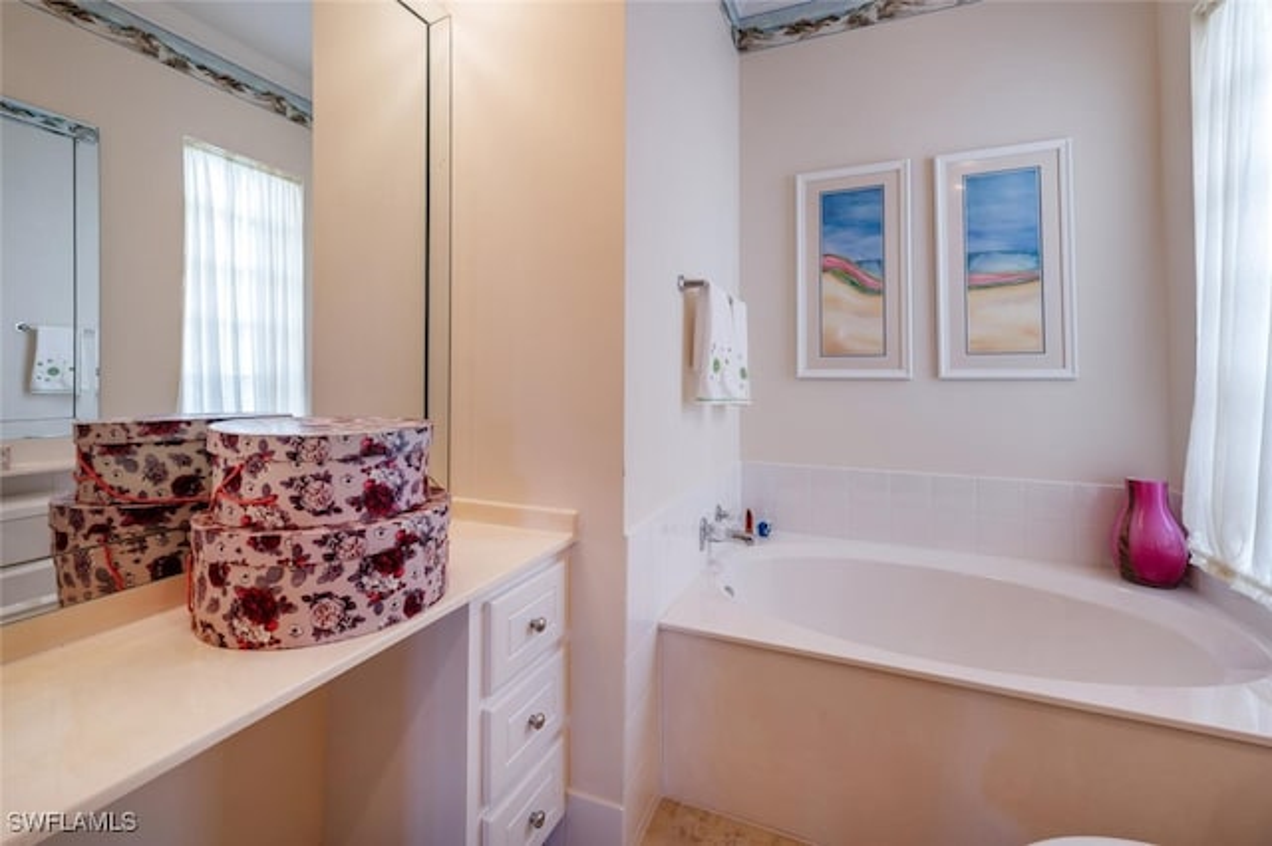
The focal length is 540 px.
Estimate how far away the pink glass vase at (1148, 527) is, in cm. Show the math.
Edges: (1152, 479), (1152, 587)
Actual span ≈ 34.5 cm
Span in pixels = 587 - 479 = 108 px
Depth = focal length * actual span / span in pixels = 540 * 34.5 / 108 = 172.5 cm
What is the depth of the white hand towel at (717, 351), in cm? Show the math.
Edges: (717, 286), (721, 404)
Actual span ≈ 37.8 cm
Span in pixels = sqrt((721 - 717)^2 + (404 - 286)^2) = 118 px
Depth = focal length * actual span / span in pixels = 540 * 37.8 / 118 = 173.0 cm
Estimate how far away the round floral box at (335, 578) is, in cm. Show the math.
Edges: (188, 588), (449, 560)
Actual span ≈ 37.1 cm
Span in pixels = sqrt((449 - 188)^2 + (588 - 560)^2) = 262 px
Depth = focal length * actual span / span in pixels = 540 * 37.1 / 262 = 76.5 cm
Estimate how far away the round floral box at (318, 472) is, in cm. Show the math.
Edges: (211, 472), (430, 472)
Actual span ≈ 31.9 cm
Span in pixels = 430 - 211 = 219 px
Depth = focal length * actual span / span in pixels = 540 * 31.9 / 219 = 78.7 cm
